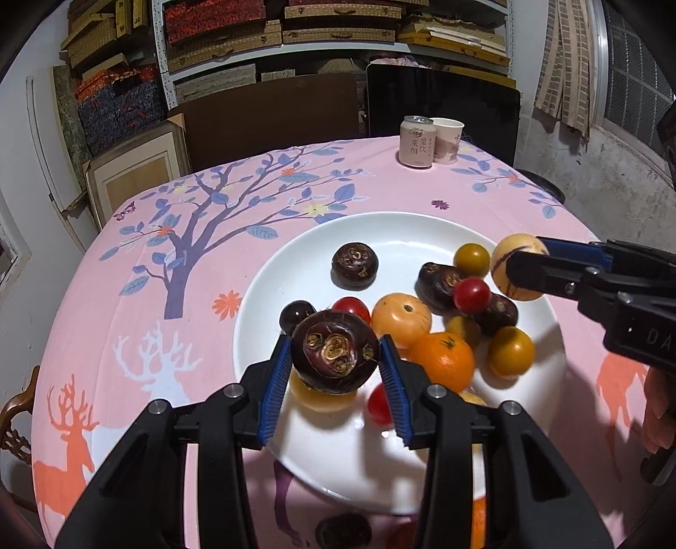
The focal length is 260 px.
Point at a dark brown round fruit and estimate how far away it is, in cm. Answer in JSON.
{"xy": [355, 262], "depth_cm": 21.8}
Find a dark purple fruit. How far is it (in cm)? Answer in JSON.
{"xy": [334, 347], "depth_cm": 10.7}
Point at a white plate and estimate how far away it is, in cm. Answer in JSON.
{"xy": [339, 454], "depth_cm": 13.1}
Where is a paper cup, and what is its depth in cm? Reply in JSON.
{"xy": [449, 130], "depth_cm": 38.3}
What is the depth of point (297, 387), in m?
0.141
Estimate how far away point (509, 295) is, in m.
0.121
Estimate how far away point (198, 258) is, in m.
0.276
